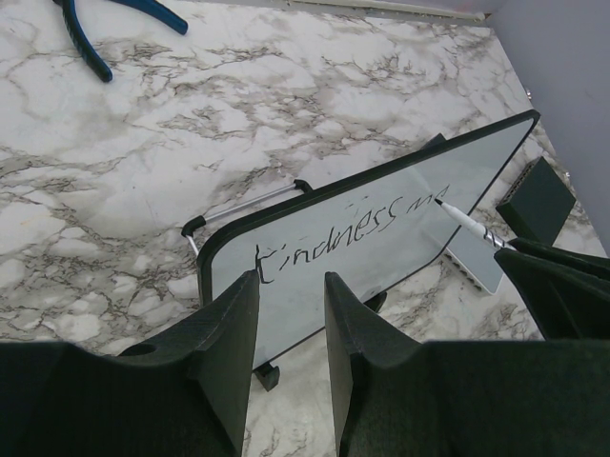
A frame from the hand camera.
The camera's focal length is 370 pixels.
Q: On a centred gripper, which side is a bumper pad against the marker seen at 477,228 least needed, left or right?
A: left
Q: Quick one, camera's view: which side of the marker seen at 477,228 is closer to the gripper, left or right?
A: left
